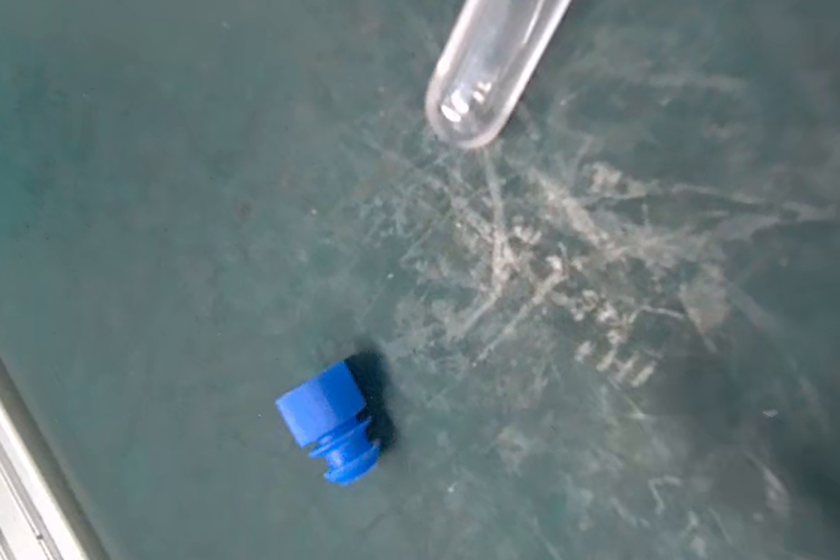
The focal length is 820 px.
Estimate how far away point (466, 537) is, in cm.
15.8
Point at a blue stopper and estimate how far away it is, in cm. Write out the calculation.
Position in the image: (327, 416)
Opposite edges: (308, 381), (362, 474)
Size in the image = √((362 - 308)² + (474 - 381)²) = 108 px
Actual size ≈ 2.0 cm
Depth = focal length × actual size / size in the image = 820 × 2.0 / 108 = 15.2 cm
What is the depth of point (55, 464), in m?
0.26
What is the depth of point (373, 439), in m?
0.17
